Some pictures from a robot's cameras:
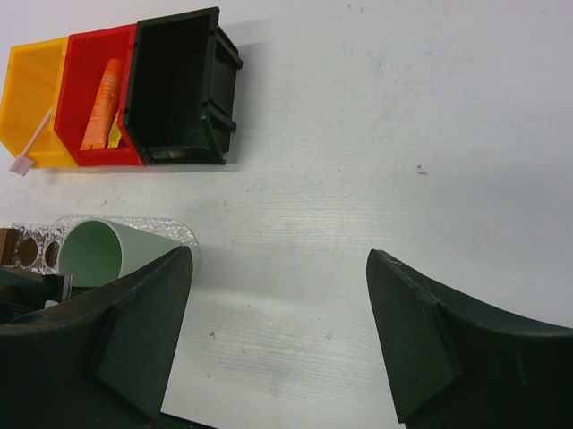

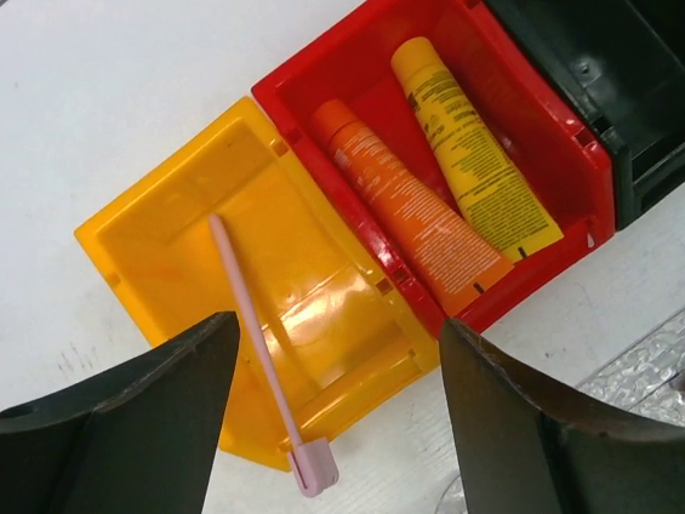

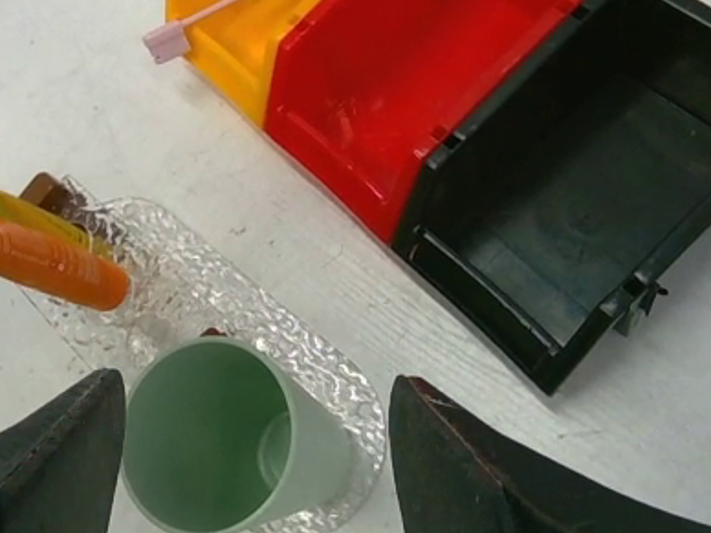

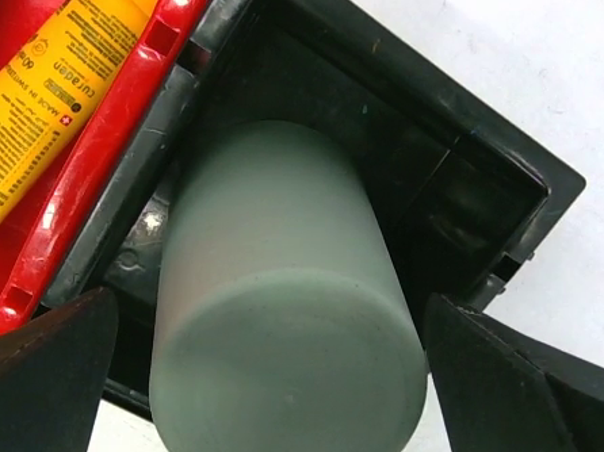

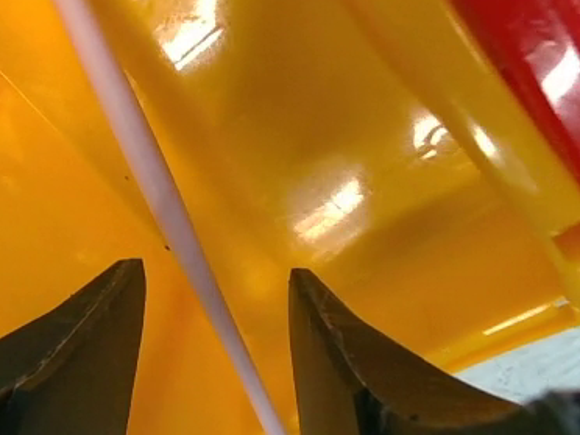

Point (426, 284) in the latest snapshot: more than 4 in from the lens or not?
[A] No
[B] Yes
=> [B]
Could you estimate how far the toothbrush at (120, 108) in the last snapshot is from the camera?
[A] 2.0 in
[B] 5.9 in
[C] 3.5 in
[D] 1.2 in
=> [B]
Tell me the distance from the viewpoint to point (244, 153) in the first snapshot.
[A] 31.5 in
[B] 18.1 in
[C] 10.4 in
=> [B]
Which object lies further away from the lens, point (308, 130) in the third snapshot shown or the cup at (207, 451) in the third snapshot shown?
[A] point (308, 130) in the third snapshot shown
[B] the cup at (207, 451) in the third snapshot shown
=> [A]
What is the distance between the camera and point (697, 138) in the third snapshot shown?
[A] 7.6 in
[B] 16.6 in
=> [B]
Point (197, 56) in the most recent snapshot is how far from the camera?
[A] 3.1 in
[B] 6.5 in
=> [B]
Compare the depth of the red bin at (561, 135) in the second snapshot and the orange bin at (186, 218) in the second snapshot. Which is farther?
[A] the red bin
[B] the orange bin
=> [B]
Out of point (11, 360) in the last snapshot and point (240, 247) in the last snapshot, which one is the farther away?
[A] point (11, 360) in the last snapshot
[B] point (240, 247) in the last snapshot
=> [B]
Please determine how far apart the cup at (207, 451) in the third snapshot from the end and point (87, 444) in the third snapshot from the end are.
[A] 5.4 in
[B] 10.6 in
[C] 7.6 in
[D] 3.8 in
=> [B]
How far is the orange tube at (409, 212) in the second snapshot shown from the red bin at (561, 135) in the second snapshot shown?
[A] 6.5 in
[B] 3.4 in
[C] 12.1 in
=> [B]
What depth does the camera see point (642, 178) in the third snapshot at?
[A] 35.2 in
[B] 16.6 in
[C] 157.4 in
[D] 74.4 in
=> [B]
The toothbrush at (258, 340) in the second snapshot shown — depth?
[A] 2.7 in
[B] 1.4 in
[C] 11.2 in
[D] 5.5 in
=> [C]
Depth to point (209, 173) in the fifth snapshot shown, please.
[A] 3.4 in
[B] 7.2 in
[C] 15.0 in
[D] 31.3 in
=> [B]
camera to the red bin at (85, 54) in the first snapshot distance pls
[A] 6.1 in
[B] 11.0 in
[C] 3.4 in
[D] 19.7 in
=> [D]
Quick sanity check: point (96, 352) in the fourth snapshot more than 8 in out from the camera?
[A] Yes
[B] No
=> [B]
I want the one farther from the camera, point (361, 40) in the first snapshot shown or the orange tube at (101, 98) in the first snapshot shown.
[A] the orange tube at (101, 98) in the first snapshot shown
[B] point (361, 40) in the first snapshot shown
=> [A]
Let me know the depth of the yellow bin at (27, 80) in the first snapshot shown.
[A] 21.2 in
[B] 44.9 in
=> [A]
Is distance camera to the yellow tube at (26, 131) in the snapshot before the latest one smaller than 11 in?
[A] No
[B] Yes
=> [B]
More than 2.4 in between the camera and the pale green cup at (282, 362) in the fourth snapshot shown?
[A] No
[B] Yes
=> [B]
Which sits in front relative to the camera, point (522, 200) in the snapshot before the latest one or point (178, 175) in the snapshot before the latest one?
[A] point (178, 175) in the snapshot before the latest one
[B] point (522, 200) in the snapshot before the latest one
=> [B]
